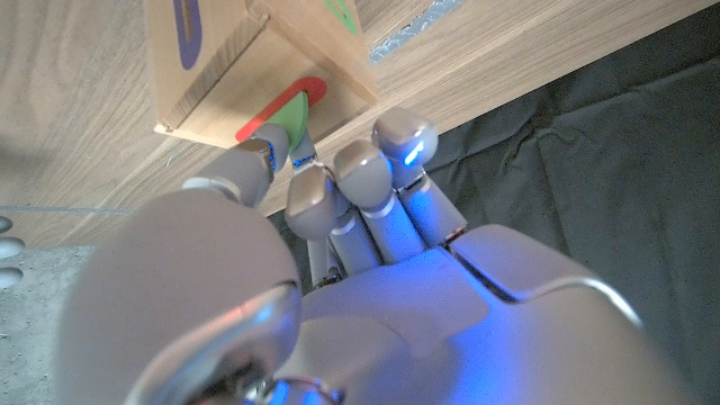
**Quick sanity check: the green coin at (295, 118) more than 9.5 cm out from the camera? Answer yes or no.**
yes

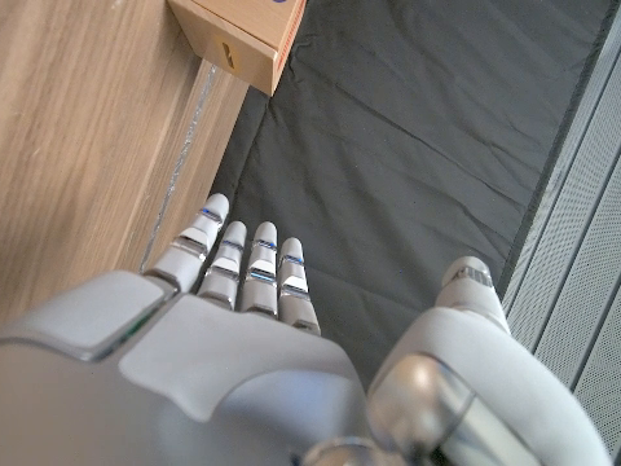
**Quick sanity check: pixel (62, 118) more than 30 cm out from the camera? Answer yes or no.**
no

